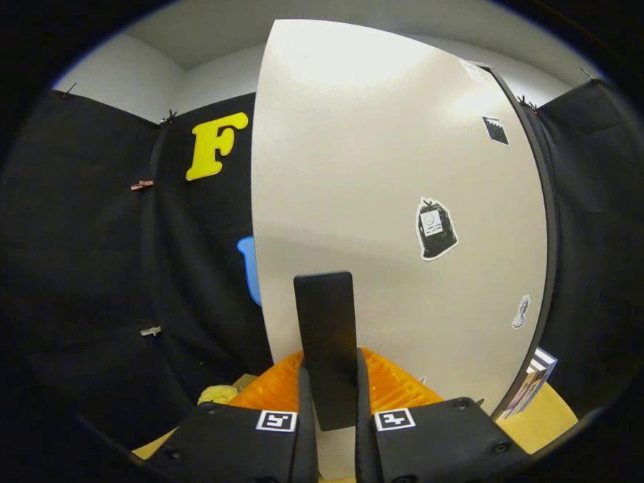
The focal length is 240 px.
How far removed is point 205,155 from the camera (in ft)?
2.727

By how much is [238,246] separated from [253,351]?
46.4 centimetres

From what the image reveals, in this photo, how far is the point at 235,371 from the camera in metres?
0.783

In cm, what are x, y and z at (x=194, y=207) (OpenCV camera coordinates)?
(-50.8, -15.9, 83.6)

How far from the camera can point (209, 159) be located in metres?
0.828

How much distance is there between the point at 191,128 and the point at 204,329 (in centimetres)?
101.9

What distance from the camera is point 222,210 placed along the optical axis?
2.678 feet

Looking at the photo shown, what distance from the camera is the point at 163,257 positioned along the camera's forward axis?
85.4cm

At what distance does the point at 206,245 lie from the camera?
82.8cm

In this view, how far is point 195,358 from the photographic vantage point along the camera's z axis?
0.828 metres

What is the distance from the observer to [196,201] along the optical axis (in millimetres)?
834

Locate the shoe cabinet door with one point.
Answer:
(389, 197)

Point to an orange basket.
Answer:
(396,389)

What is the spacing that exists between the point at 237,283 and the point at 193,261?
21.9 centimetres

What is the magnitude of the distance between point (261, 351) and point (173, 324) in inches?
16.96

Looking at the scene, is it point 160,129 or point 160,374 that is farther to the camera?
point 160,129

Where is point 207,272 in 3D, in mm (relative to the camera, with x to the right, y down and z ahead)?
(-438, 130, 826)
